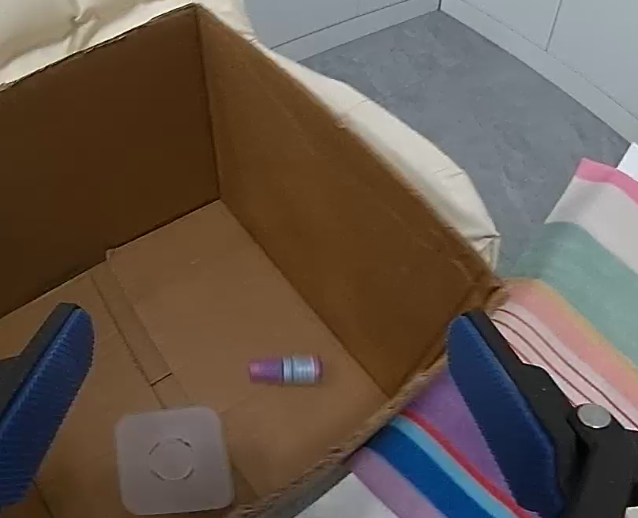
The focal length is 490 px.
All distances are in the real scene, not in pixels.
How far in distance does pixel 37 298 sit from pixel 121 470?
19.1 cm

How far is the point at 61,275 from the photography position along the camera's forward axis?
1.329 feet

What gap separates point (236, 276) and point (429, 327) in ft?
0.691

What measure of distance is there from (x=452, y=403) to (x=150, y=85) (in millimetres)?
320

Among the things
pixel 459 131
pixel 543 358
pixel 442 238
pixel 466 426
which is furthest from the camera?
pixel 459 131

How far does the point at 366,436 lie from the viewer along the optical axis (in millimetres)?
166

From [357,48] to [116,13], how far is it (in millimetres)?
1020

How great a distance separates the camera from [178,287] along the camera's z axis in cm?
42.0

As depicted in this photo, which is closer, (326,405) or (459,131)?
(326,405)

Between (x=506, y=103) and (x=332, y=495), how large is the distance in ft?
3.877

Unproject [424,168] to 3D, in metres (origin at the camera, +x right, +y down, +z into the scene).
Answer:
(0.083, -0.068, 0.369)

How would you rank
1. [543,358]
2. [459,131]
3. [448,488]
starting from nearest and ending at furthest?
[448,488]
[543,358]
[459,131]

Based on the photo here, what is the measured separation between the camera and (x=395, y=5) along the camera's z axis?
1.339 meters

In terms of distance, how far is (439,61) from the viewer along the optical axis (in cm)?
130.3

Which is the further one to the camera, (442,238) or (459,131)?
(459,131)

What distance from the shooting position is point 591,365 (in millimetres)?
351

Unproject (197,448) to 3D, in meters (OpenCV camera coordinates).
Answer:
(-0.082, 0.138, 0.322)

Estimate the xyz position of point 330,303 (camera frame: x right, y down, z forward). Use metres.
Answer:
(0.009, 0.035, 0.386)

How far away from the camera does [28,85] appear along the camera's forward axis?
0.837 feet

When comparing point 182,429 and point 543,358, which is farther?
point 543,358

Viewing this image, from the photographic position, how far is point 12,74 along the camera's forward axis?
0.406 meters

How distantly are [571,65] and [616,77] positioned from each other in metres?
0.151

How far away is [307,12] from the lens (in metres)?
1.169
